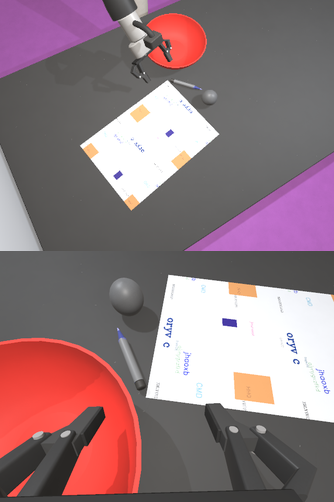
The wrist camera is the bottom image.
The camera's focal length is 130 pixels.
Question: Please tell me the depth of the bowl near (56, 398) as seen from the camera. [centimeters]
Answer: about 14.1 cm

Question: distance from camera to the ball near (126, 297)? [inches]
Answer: about 6.1 in

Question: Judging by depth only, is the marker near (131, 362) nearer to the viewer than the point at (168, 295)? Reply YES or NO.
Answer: YES

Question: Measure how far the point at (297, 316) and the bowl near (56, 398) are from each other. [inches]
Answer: about 13.3 in

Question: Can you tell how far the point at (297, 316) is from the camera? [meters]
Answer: about 0.202 m

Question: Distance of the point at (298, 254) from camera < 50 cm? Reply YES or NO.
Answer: YES

